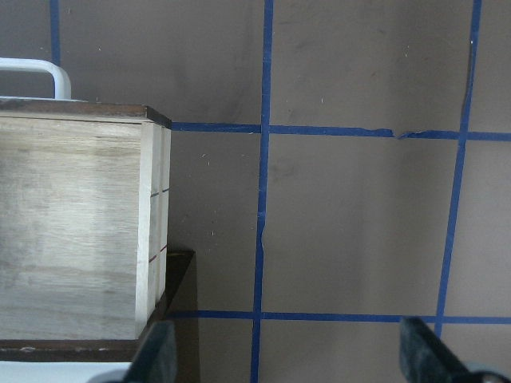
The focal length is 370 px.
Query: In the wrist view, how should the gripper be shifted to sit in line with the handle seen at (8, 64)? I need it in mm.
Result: left 208, up 145
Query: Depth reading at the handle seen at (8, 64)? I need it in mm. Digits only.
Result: 289
